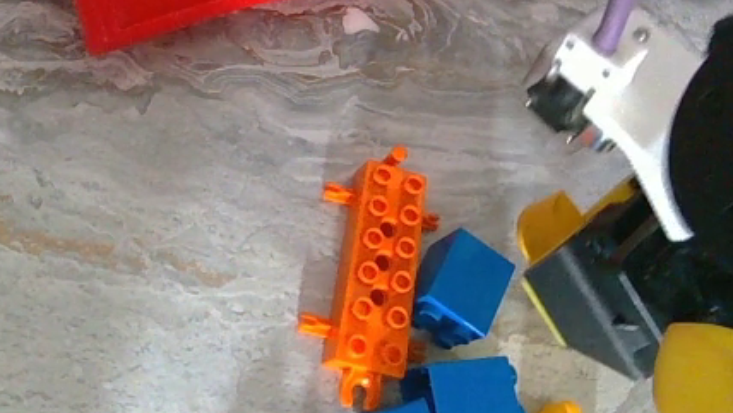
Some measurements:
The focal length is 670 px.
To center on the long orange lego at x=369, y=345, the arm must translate right.
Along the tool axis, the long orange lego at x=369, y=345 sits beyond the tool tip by 5.7 inches.
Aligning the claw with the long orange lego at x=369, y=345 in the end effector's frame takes 0.9 inches right and 5.5 inches down.
